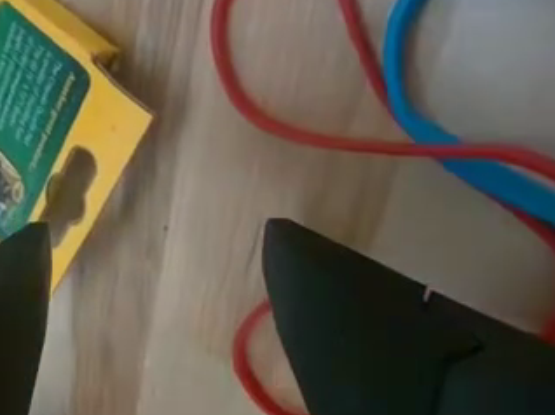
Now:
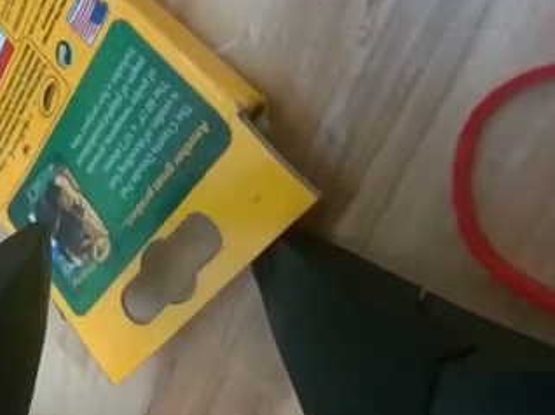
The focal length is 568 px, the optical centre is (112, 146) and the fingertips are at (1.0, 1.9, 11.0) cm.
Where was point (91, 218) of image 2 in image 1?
[7, 168]
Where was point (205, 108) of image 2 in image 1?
[70, 61]
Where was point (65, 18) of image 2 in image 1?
out of view
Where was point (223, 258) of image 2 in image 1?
[99, 179]
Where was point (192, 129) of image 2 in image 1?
[64, 80]
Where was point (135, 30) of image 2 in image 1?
[14, 8]
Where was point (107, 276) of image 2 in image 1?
[24, 212]
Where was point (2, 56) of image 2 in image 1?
out of view
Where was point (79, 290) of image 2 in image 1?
[7, 229]
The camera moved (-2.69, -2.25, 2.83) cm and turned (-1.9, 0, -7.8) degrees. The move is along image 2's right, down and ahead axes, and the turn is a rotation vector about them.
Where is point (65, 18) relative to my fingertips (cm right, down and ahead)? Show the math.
Same point in image 1: out of view, so can't triangulate
Depth ≈ 11.5 cm
Right of the camera = (x − centre x) × depth ÷ focal length = (65 − 112) × 11.5 ÷ 568 = -1.0 cm
Down from the camera = (y − centre y) × depth ÷ focal length = (18 − 146) × 11.5 ÷ 568 = -2.6 cm
Offset = (right, down, depth) − fingertips = (-1.0, -2.6, 11.5) − (1.0, 1.9, 11.0) = (-2.0, -4.5, 0.5) cm
Would the fingertips close on that exact spot? no
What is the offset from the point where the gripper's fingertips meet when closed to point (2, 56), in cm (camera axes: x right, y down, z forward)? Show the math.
Same point in image 1: out of view, so can't triangulate
Depth ≈ 13.1 cm
Right of the camera = (x − centre x) × depth ÷ focal length = (2 − 112) × 13.1 ÷ 568 = -2.5 cm
Down from the camera = (y − centre y) × depth ÷ focal length = (56 − 146) × 13.1 ÷ 568 = -2.1 cm
Offset = (right, down, depth) − fingertips = (-2.5, -2.1, 13.1) − (1.0, 1.9, 11.0) = (-3.5, -4.0, 2.1) cm
Would the fingertips close on that exact spot? no
